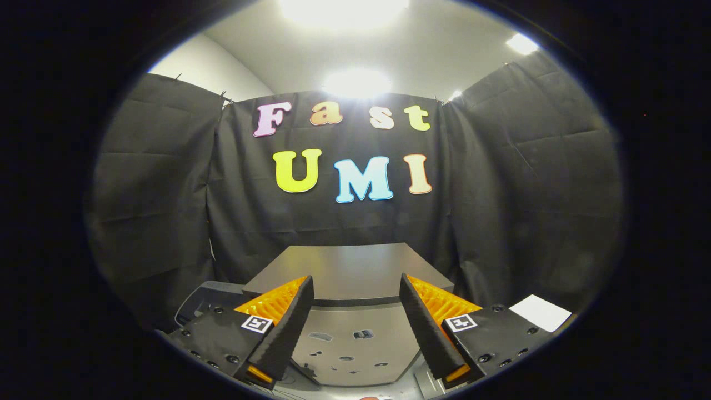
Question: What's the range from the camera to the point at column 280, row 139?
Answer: I'd say 1.020 m.

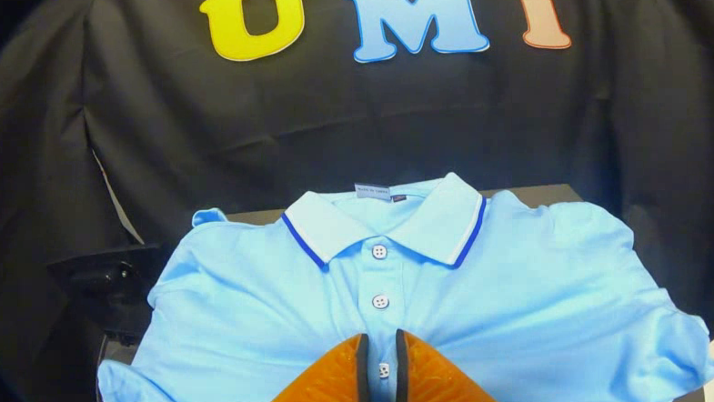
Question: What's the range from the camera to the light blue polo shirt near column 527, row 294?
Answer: I'd say 0.152 m.

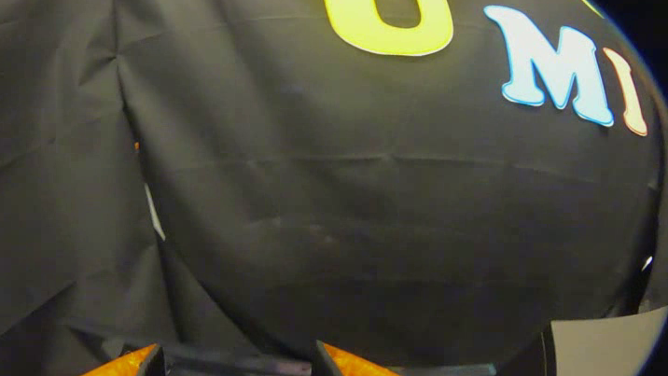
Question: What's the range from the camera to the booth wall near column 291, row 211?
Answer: I'd say 0.695 m.

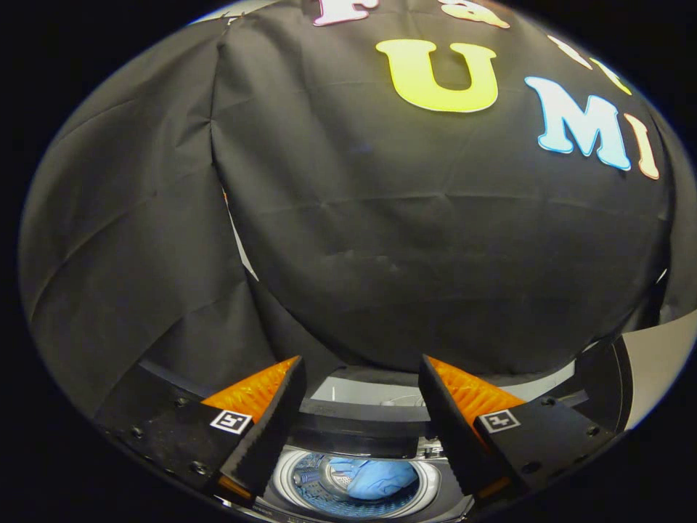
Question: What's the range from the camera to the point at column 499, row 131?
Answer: I'd say 0.413 m.

